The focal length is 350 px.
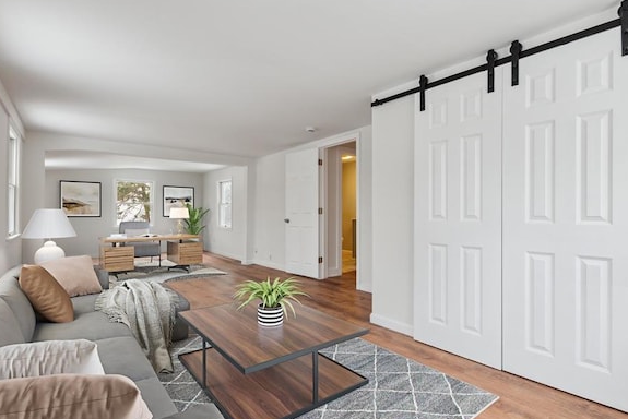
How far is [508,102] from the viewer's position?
2409 mm

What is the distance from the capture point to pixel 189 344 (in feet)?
9.36

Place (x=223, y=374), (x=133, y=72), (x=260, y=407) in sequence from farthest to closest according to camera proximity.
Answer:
(x=133, y=72) → (x=223, y=374) → (x=260, y=407)

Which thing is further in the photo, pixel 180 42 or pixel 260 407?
pixel 180 42

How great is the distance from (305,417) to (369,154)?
3.57 metres

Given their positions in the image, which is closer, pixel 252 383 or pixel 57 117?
pixel 252 383

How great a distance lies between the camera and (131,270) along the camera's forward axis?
581 centimetres

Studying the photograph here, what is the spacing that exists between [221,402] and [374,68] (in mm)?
2619

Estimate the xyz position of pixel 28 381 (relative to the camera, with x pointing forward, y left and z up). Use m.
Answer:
(0.84, 0.68, -0.41)

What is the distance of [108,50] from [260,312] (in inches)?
84.7

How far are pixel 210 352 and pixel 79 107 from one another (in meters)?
3.07

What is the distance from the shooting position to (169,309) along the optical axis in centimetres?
274

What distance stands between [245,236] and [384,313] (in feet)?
14.5

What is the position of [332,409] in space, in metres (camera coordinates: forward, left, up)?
(1.92, -0.10, -1.11)

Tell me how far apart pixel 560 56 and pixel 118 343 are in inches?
123

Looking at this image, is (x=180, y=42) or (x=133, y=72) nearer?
(x=180, y=42)

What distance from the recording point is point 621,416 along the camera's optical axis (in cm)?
186

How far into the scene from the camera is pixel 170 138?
538 centimetres

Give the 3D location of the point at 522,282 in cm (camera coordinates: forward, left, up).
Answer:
(232, -141, -49)

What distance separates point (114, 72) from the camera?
292cm

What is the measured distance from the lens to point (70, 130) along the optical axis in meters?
4.88

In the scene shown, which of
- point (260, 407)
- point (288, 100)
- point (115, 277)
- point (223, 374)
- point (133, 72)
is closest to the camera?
point (260, 407)

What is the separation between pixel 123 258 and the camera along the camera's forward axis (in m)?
5.71
